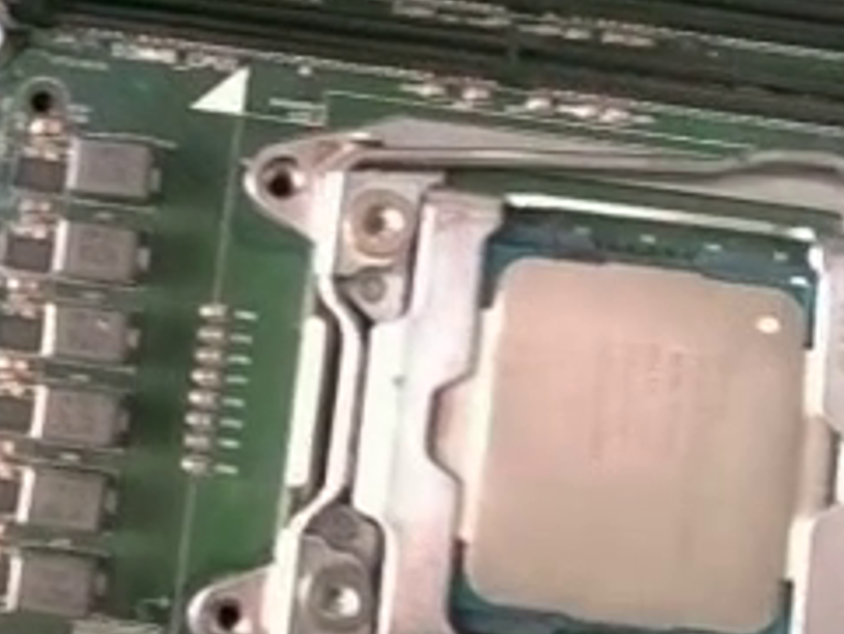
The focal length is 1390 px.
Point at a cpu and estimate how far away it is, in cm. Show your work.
Position in the image: (625, 439)
Opposite edges: (440, 415), (799, 475)
Apparent size = √((799 - 440)² + (475 - 415)²) = 364 px
True size ≈ 4.6 cm
Distance = focal length × true size / apparent size = 1390 × 4.6 / 364 = 17.6 cm
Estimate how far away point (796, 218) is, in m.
0.181
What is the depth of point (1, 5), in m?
0.177
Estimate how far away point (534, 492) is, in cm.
17.1
